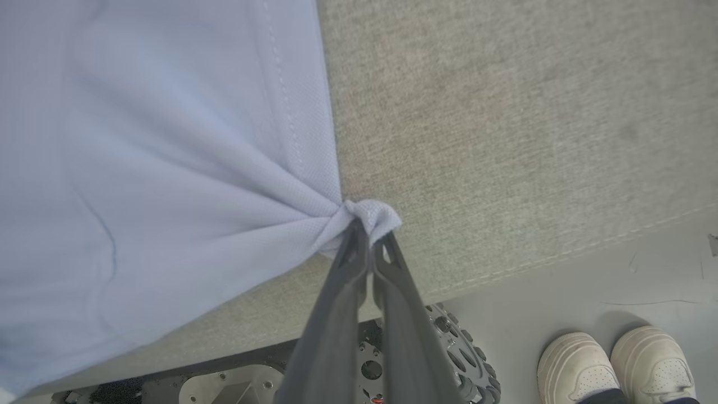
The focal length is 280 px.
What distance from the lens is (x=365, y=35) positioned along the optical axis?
105mm
